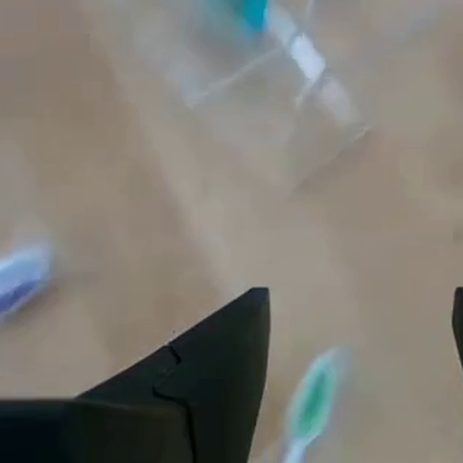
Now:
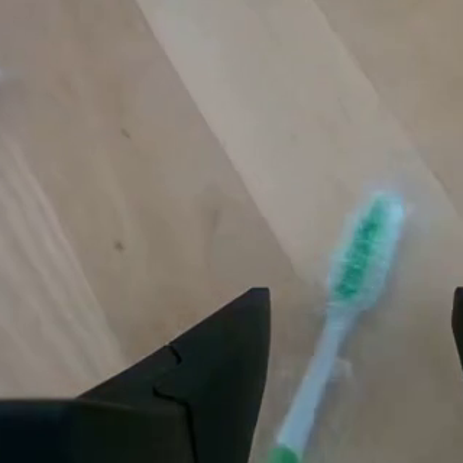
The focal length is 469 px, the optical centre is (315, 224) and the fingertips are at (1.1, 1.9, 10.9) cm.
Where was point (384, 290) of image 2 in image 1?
[331, 427]
